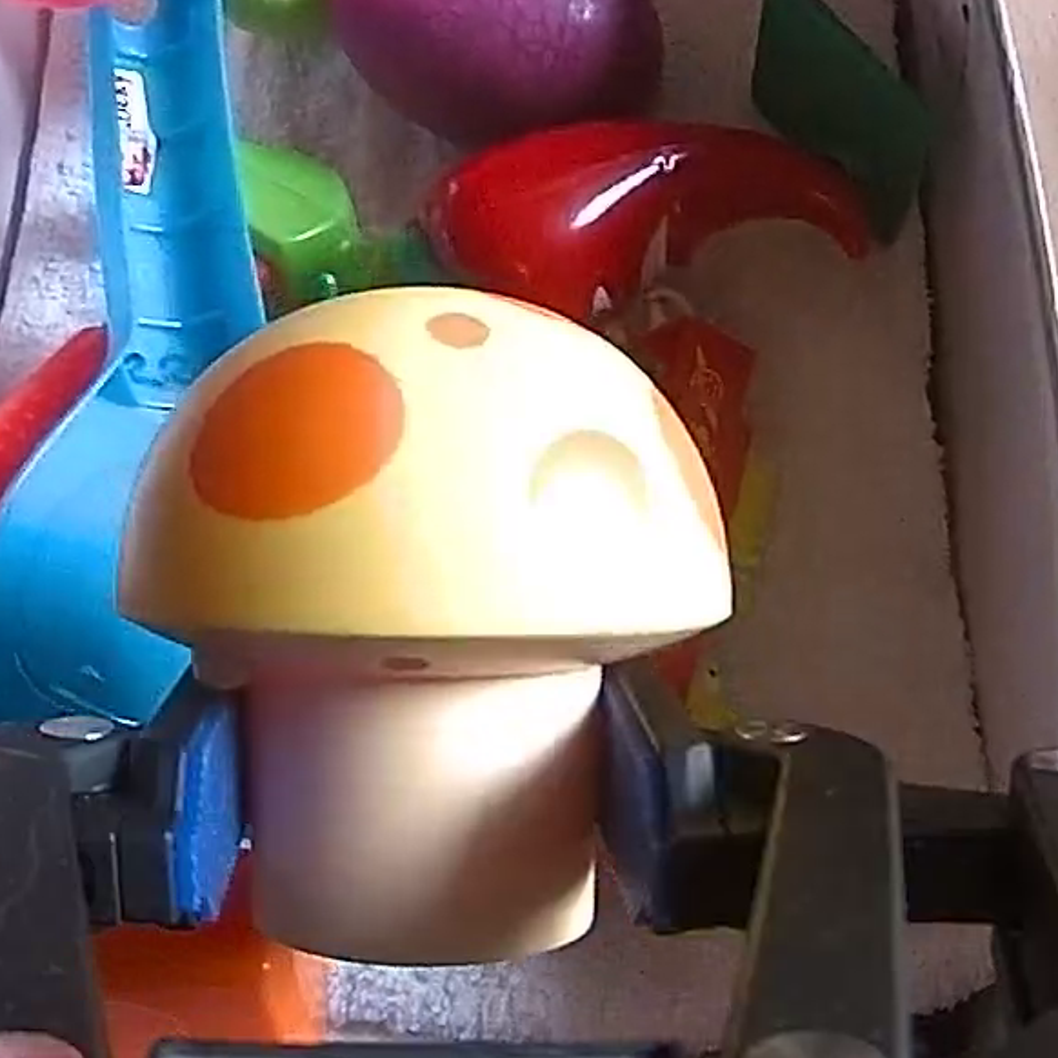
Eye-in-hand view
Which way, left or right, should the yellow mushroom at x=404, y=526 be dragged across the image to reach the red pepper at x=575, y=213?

Right

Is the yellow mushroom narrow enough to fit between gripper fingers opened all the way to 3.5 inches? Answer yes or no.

Yes

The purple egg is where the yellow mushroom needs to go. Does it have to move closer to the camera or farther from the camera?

Farther

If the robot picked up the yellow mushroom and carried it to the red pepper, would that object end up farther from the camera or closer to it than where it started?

Farther

